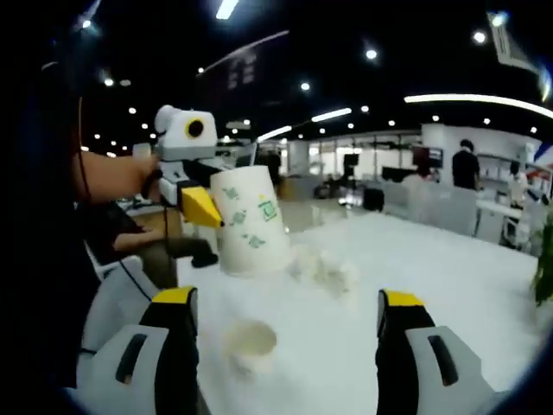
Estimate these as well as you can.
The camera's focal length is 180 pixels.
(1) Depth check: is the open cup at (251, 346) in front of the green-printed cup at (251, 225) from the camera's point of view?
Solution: no
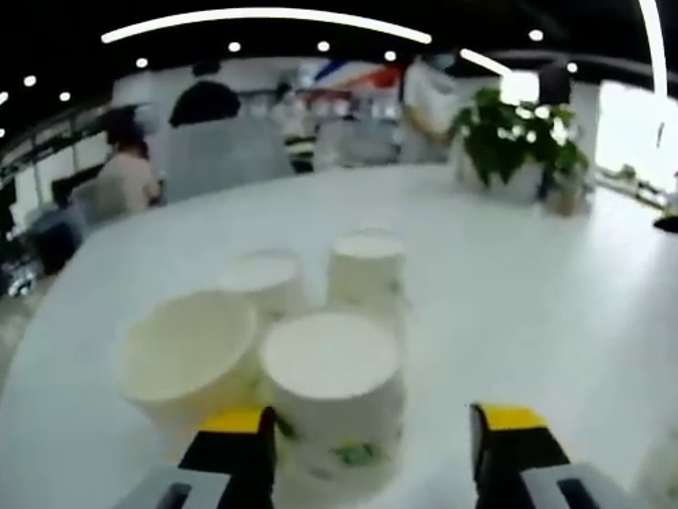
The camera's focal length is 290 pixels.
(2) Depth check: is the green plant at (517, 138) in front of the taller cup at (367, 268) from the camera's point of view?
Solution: no
